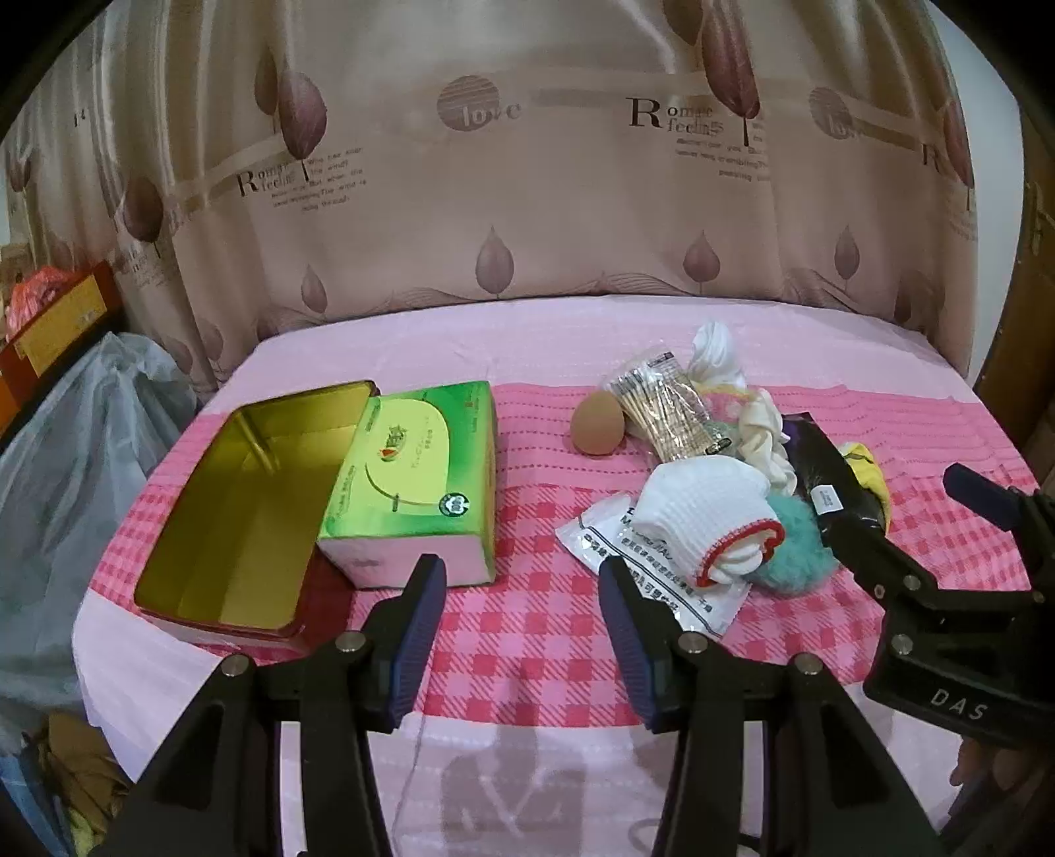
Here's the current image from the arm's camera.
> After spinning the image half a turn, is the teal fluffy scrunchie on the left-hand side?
Yes
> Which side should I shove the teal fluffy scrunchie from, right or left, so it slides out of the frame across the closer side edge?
Left
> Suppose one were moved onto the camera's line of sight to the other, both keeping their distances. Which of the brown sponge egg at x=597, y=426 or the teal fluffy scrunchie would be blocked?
The brown sponge egg
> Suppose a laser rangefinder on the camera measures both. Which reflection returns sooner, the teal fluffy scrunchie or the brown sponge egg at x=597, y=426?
The teal fluffy scrunchie
